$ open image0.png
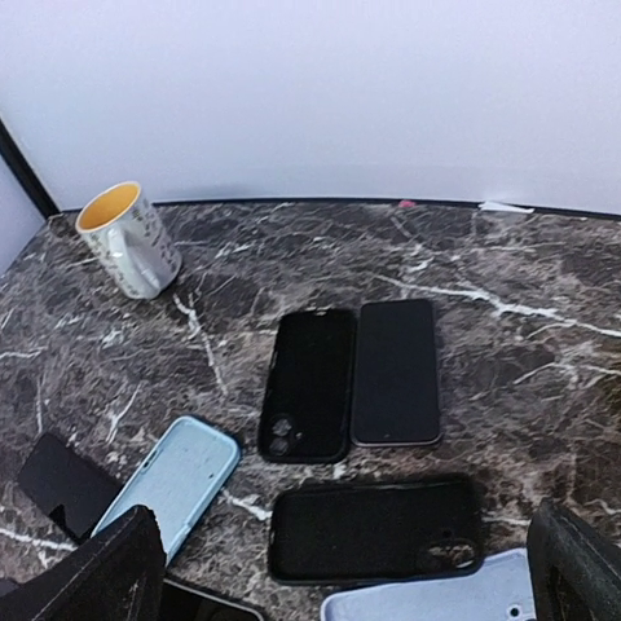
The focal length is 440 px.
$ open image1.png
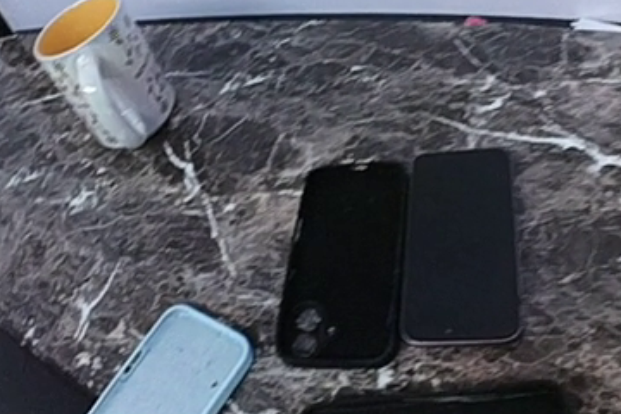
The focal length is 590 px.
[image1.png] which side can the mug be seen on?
left
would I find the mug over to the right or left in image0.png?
left
